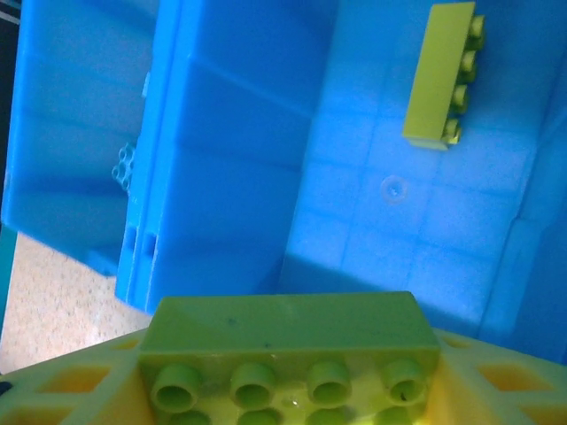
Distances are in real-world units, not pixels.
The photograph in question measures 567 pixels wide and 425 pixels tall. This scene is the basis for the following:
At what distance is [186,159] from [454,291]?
0.156 meters

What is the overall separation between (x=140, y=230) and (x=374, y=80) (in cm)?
15.9

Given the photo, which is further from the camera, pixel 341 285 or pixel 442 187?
pixel 341 285

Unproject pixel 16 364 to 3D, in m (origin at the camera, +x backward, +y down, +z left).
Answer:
(-0.474, 0.205, 0.370)

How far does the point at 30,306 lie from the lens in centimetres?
45.3

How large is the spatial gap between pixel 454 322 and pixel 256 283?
0.118 m

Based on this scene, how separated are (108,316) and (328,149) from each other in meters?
0.293

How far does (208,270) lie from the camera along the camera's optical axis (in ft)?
0.598

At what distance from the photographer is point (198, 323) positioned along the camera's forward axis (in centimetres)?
7.6

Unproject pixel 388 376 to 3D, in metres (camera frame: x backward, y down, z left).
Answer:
(-0.072, 0.033, -0.022)

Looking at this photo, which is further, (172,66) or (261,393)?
(172,66)

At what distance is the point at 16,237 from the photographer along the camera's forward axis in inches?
19.30

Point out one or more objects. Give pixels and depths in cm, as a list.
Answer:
- lime green brick (288, 340): 7.2 cm

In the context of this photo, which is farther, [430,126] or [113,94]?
[113,94]

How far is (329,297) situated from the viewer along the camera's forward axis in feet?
0.275

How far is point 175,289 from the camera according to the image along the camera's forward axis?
0.550 feet

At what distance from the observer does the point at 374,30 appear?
0.210 metres

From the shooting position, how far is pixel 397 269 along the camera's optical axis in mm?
205
